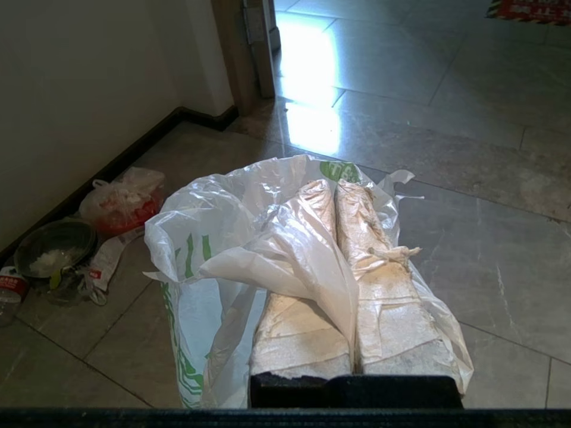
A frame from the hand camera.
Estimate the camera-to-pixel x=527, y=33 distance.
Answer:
about 160 cm
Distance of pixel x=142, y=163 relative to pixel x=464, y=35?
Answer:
about 145 cm
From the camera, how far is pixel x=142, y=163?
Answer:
about 122 cm
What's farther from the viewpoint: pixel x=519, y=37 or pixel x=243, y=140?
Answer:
pixel x=519, y=37
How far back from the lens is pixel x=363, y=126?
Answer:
about 124 cm
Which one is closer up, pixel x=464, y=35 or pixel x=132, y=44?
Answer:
pixel x=132, y=44
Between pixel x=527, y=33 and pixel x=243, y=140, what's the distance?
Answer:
about 135 cm
